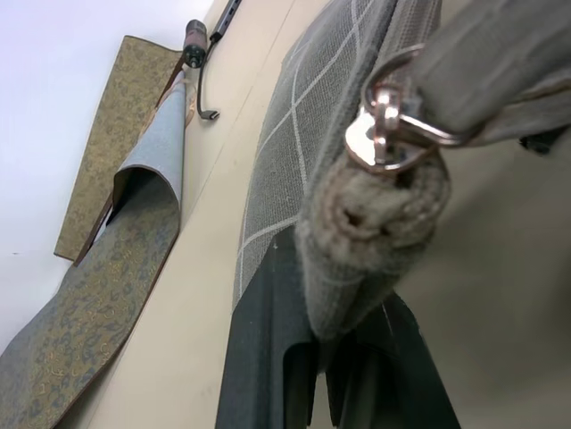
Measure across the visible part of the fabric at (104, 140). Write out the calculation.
Real span ≈ 26.4 cm
Edge pixels: (61, 226), (154, 44)
Span in pixels = √((154 - 61)² + (226 - 44)²) = 204 px
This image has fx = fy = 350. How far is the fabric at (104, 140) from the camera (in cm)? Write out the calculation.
Distance from the camera = focal length × real span / span in pixels = 350 × 26.4 / 204 = 45.3 cm
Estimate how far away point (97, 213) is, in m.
0.445
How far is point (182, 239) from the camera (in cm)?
26.6
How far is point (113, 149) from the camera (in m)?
0.453
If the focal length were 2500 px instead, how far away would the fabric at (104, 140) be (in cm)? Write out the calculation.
Distance from the camera = focal length × real span / span in pixels = 2500 × 26.4 / 204 = 323.5 cm
